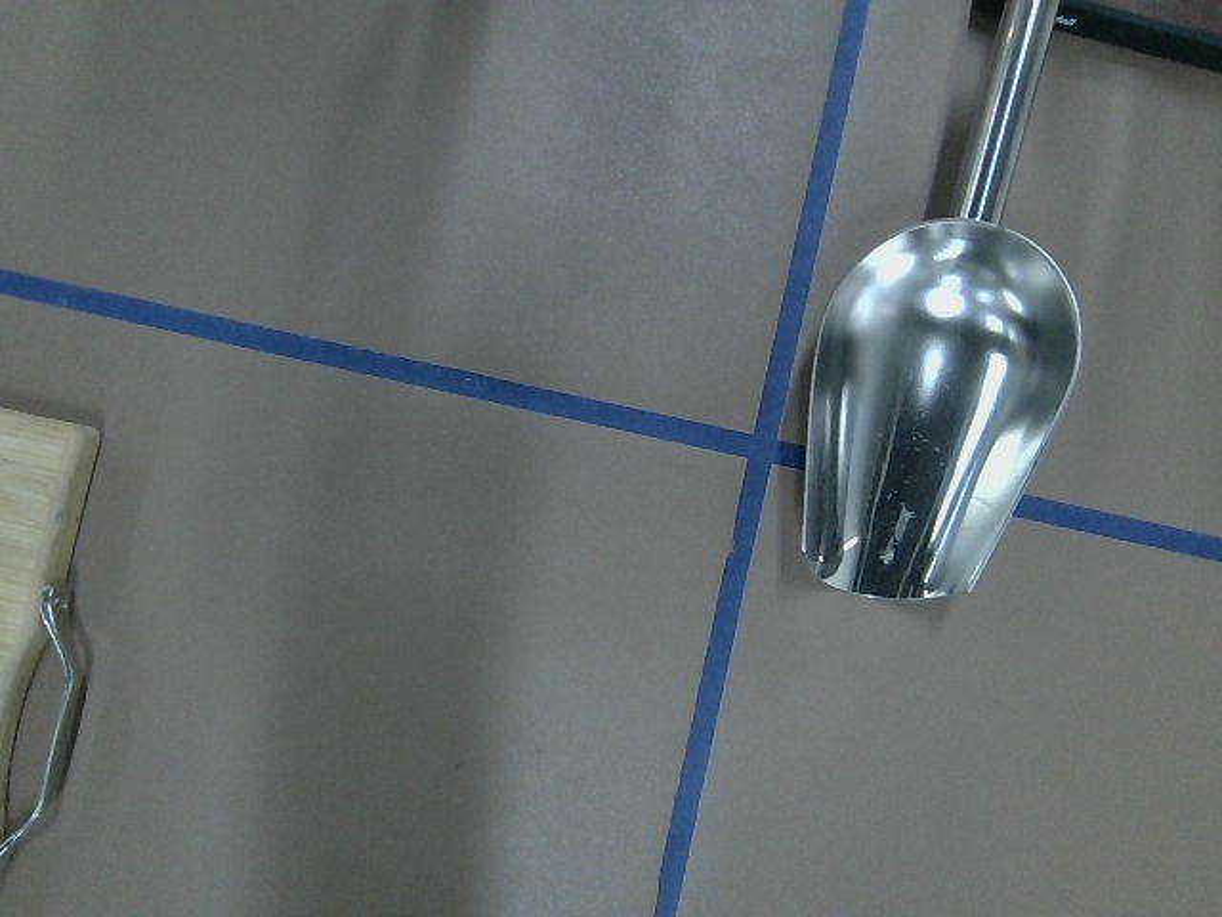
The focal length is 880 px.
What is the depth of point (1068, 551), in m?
0.364
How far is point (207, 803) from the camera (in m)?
0.348
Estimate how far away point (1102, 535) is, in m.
0.364
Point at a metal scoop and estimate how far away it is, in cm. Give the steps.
Position in the image: (948, 335)
Opposite edges: (868, 257), (1078, 357)
Size in pixels = sqrt((1078 - 868)^2 + (357 - 257)^2) = 233 px
Physical size: about 8.4 cm
Depth = focal length * physical size / size in pixels = 880 * 8.4 / 233 = 31.7 cm
